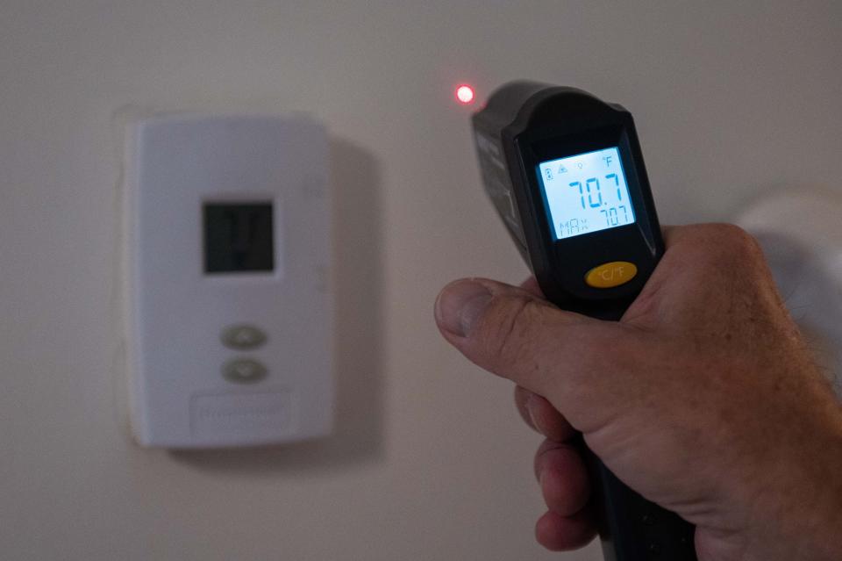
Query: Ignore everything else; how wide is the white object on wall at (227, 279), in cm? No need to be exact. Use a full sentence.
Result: To fit around the white object on wall at (227, 279), the fingers should spread 7cm.
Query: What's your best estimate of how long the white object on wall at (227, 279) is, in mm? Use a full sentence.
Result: End to end, the white object on wall at (227, 279) spans about 111mm.
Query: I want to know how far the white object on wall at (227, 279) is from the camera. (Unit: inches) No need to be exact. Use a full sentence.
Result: The distance from the camera to the white object on wall at (227, 279) is 15in.
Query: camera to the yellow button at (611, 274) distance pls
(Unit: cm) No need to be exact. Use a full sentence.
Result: Measured from the camera, the yellow button at (611, 274) is 35cm away.
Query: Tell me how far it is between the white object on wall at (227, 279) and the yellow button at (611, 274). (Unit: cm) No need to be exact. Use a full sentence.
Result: A string stretched from the white object on wall at (227, 279) to the yellow button at (611, 274) would measure 13cm.
